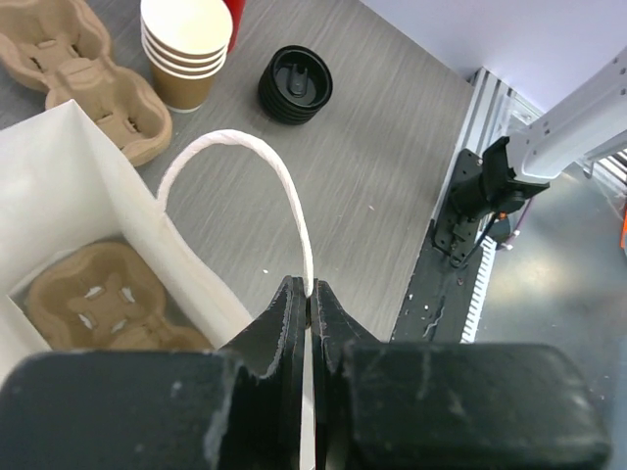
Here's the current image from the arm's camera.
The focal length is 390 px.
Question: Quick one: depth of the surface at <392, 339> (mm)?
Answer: The depth is 515 millimeters.

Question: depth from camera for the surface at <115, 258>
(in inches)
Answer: 13.3 inches.

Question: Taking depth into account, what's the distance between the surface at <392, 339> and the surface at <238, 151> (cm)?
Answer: Roughly 32.3 centimeters.

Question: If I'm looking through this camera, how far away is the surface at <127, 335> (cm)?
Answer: 34.9 centimeters.

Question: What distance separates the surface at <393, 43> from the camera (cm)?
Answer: The depth is 67.6 centimeters.

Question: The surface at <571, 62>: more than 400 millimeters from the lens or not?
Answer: Yes

